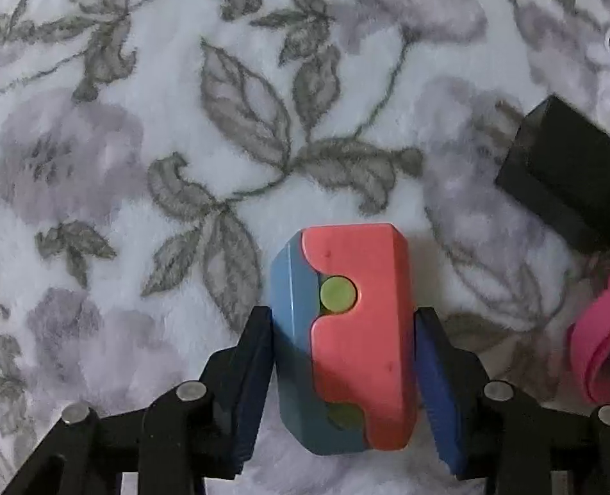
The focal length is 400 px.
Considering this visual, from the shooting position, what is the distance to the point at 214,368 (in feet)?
0.30

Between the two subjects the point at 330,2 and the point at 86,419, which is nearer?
the point at 86,419

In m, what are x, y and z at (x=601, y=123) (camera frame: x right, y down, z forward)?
(0.143, -0.058, 0.144)

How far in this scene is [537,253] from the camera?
0.448 feet

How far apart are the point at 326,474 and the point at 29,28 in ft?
0.78

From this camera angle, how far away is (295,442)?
0.13 m

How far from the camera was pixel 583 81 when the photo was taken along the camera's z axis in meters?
0.14

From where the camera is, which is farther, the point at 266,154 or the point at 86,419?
the point at 266,154

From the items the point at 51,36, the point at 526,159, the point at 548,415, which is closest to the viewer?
the point at 548,415

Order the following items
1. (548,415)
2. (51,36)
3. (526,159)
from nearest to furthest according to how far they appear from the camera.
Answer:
1. (548,415)
2. (526,159)
3. (51,36)

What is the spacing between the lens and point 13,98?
0.436ft

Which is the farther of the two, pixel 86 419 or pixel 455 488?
pixel 455 488

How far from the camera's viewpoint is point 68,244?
129 mm

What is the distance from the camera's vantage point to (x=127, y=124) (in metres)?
0.13

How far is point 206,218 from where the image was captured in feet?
0.43

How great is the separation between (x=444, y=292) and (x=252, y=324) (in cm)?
6.8

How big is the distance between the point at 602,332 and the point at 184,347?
0.14 metres

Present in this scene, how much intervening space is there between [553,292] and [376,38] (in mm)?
127

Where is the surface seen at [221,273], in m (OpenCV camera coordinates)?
(-0.028, 0.009, 0.131)

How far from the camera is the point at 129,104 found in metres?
0.14

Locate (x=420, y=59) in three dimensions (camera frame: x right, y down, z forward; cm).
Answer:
(4.6, -7.6, 14.2)

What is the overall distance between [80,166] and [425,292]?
0.14 meters
